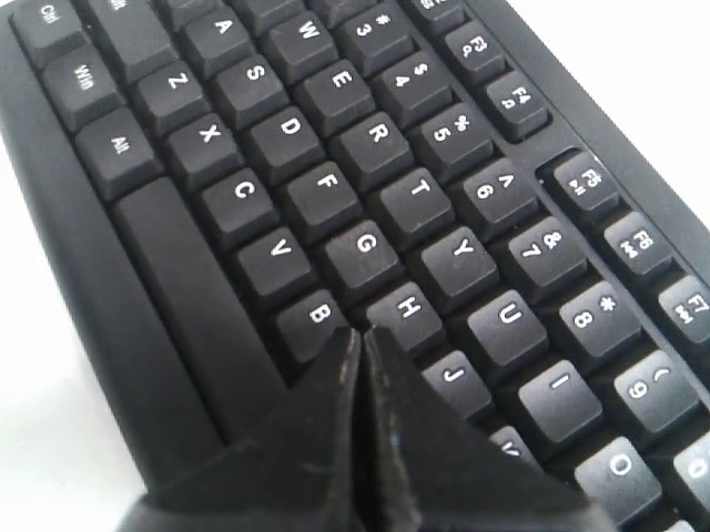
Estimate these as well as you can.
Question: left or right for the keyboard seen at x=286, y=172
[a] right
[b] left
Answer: [b] left

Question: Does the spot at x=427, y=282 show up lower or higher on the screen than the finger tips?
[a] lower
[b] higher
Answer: [b] higher

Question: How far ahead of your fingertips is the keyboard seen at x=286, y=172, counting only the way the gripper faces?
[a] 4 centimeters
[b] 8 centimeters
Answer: [a] 4 centimeters

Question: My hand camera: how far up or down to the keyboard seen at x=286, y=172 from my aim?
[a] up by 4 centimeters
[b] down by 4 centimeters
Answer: [a] up by 4 centimeters

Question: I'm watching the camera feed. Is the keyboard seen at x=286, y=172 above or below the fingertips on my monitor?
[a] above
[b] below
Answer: [a] above

